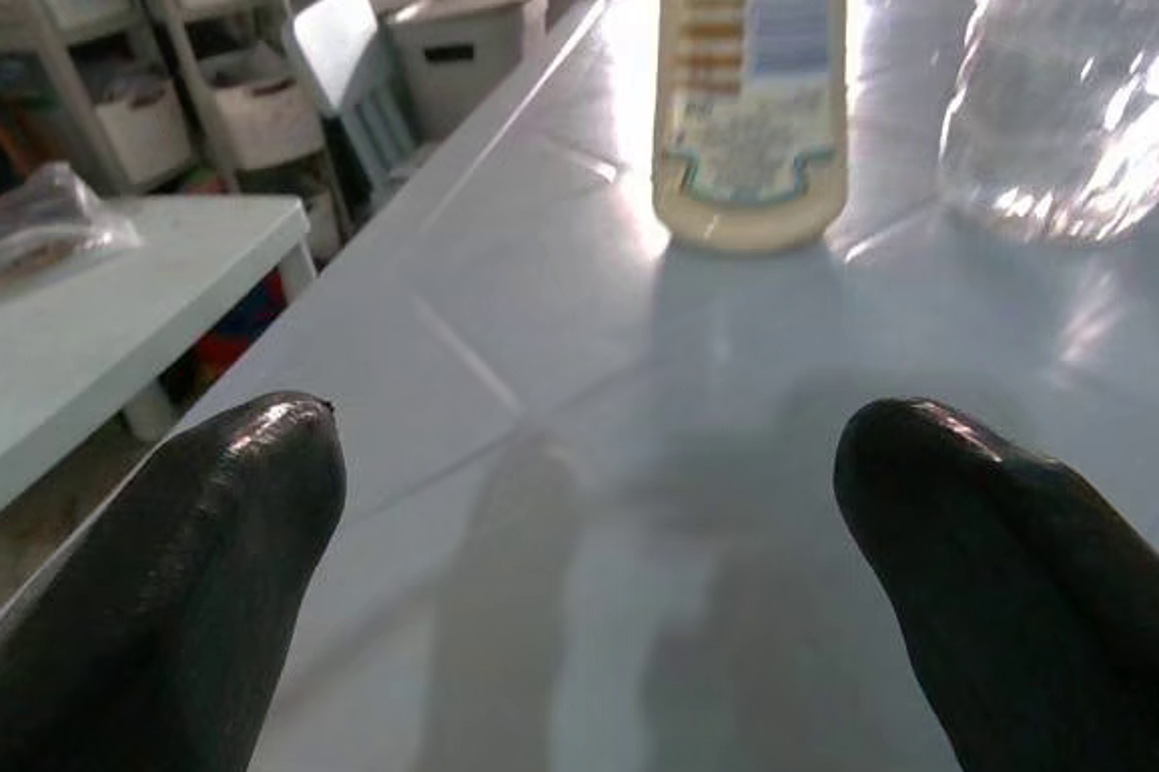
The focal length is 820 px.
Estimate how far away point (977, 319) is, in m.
0.215
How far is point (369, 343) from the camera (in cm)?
23.8
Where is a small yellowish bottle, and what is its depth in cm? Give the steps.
Pixel: (750, 75)
Endpoints: (654, 83), (845, 83)
Apparent size = 845 − 654 = 191 px
Real size ≈ 5.4 cm
Depth = focal length × real size / apparent size = 820 × 5.4 / 191 = 23.2 cm
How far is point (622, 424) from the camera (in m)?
0.193
